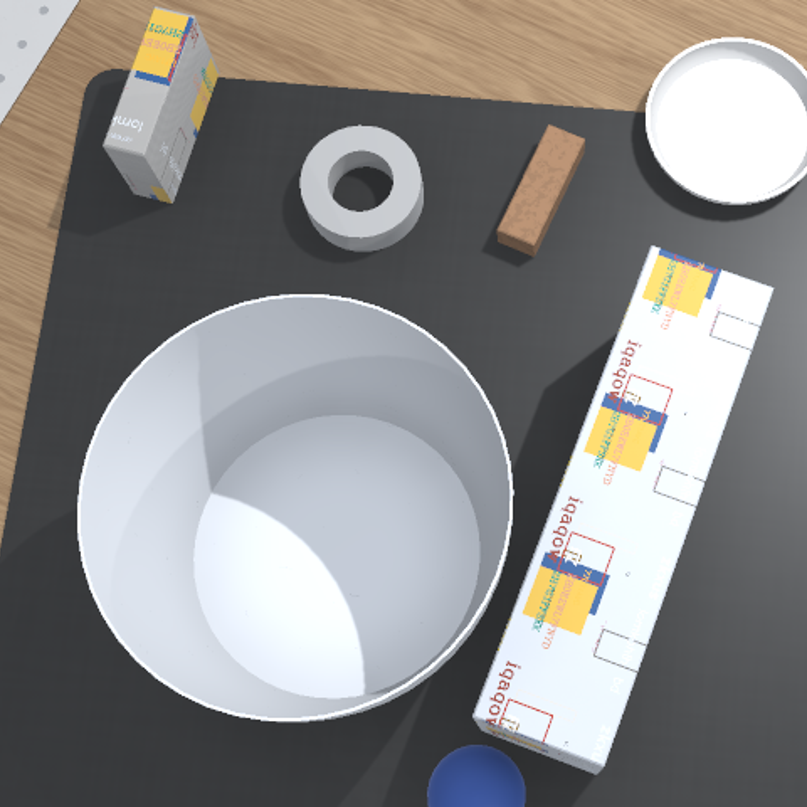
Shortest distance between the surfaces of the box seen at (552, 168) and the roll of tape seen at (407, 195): 4 centimeters
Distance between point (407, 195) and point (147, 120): 13 centimeters
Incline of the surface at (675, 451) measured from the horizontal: 0 degrees
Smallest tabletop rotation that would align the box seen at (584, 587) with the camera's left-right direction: 68 degrees
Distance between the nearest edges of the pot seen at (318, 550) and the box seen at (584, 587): 1 centimeter
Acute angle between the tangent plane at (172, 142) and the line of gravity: 0 degrees
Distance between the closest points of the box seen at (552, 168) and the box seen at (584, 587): 6 centimeters
